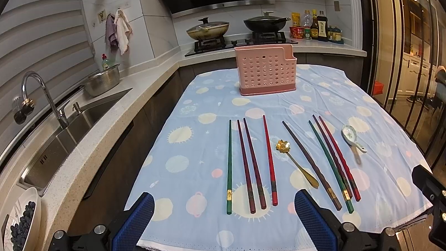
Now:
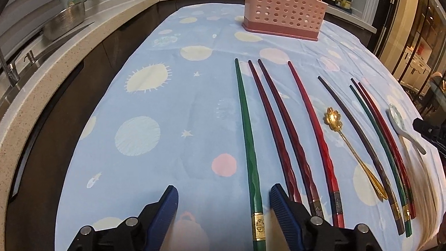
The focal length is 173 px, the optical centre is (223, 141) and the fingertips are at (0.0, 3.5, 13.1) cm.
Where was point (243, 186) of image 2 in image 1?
[224, 180]
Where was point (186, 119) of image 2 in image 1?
[201, 155]
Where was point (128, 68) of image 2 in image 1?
[167, 129]
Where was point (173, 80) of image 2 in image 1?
[194, 136]
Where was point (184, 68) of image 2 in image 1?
[200, 129]
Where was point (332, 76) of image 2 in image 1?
[294, 118]
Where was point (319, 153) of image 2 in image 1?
[268, 165]
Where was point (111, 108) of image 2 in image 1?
[161, 151]
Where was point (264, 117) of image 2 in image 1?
[240, 151]
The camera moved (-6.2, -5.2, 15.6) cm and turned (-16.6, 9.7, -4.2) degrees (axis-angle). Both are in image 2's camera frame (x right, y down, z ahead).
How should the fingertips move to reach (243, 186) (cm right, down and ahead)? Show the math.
Match in image 1: (224, 180)
Lens distortion: small
With the camera's turn undone = (224, 180) rotated by (16.6, -9.7, 4.2) degrees = (194, 128)
Disparity in y = 128 - 186 = -58 px
Pixels from centre = 128 - 141 = -13 px
Depth = (focal length * move down - pixels from centre * move ahead) / disparity = (173 * (-5.2) - (-13) * 15.6) / (-58) = (-899.6 - (-202.8)) / (-58) = -696.8 / (-58) = 12.0 cm
Right of the camera = (x - centre x) * depth / focal length = (243 - 223) * 12.0 / 173 = 1.4 cm
Down from the camera = (y - centre y) * depth / focal length = (186 - 141) * 12.0 / 173 = 3.1 cm
Offset = (right, down, depth) - fingertips = (1.4, 3.1, 12.0) - (0.0, 3.5, 13.1) = (1.4, -0.4, -1.1) cm
Is that point where the fingertips would close? yes
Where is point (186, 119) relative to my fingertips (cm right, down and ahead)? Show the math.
Match in image 1: (201, 155)
Lens distortion: small
With the camera's turn undone = (201, 155) rotated by (16.6, -9.7, 4.2) degrees = (170, 101)
Disparity in y = 101 - 119 = -18 px
Pixels from centre = 101 - 141 = -40 px
Depth = (focal length * move down - pixels from centre * move ahead) / disparity = (173 * (-5.2) - (-40) * 15.6) / (-18) = (-899.6 - (-624)) / (-18) = -275.6 / (-18) = 15.3 cm
Right of the camera = (x - centre x) * depth / focal length = (186 - 223) * 15.3 / 173 = -3.3 cm
Down from the camera = (y - centre y) * depth / focal length = (119 - 141) * 15.3 / 173 = -1.9 cm
Offset = (right, down, depth) - fingertips = (-3.3, -1.9, 15.3) - (0.0, 3.5, 13.1) = (-3.3, -5.4, 2.2) cm
Is that point where the fingertips would close? no
